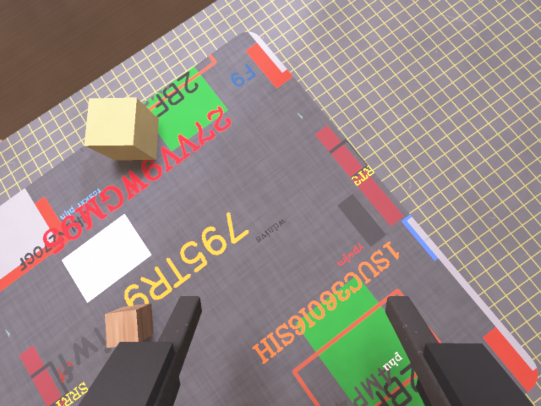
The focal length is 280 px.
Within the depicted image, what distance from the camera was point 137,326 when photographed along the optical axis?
0.23 meters

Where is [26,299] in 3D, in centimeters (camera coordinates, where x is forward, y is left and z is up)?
(26.6, 23.1, -9.2)

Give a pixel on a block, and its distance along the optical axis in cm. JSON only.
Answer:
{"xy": [128, 324], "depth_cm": 23.2}

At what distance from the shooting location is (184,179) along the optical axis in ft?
0.90

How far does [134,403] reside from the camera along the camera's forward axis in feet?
0.29

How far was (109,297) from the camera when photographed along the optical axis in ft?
0.86

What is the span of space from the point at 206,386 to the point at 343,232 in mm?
182

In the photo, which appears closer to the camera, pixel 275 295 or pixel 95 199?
pixel 275 295

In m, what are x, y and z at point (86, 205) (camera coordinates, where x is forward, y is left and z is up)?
(0.276, 0.180, -0.003)

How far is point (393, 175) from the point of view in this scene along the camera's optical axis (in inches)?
10.44

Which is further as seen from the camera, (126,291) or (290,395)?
(126,291)

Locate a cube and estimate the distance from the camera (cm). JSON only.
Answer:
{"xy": [122, 128], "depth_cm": 23.9}

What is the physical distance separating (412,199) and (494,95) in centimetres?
13.1

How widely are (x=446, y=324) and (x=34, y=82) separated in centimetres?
76.2

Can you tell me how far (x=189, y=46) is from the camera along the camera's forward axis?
296mm

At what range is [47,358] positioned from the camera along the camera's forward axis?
0.26m

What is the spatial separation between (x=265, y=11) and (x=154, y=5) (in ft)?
1.29

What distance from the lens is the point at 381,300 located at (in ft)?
0.81
